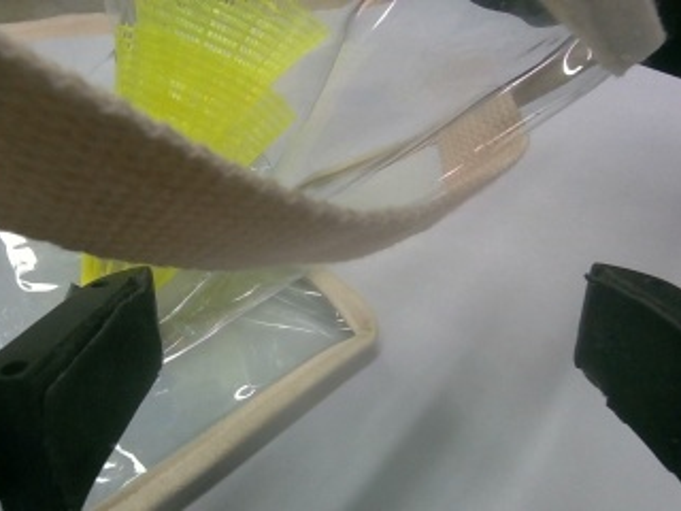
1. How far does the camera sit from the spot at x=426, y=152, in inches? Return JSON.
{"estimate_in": 5.7}
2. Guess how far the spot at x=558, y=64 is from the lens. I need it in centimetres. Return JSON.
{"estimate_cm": 12.7}
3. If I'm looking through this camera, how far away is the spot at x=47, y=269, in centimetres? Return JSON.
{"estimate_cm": 18.6}
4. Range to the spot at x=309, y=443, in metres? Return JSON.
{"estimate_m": 0.154}
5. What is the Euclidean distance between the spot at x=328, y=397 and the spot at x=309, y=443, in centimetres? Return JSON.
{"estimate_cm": 1.9}
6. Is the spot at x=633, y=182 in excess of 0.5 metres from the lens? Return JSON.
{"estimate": false}
